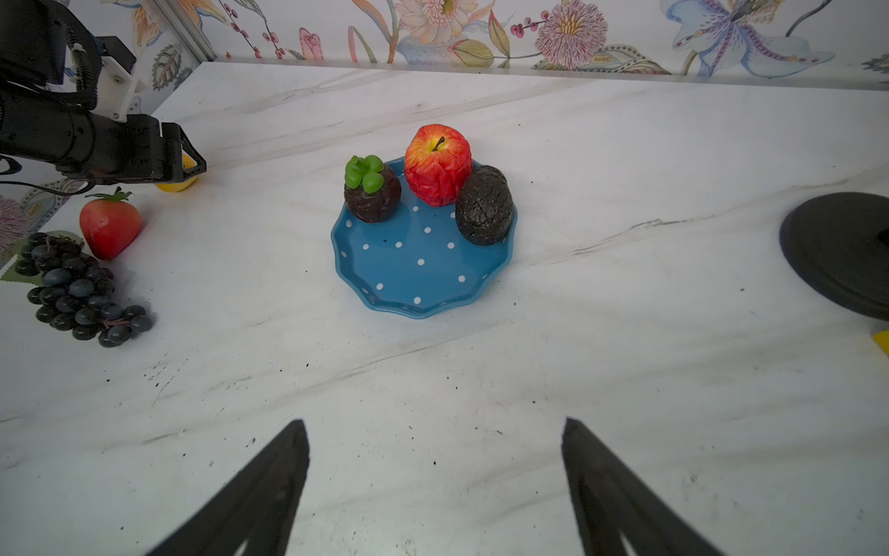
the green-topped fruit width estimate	5.8 cm.
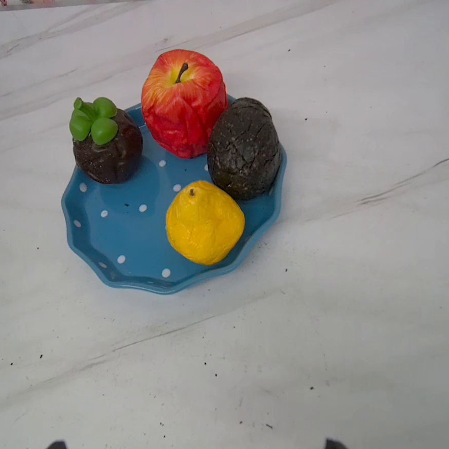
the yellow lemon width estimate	5.2 cm.
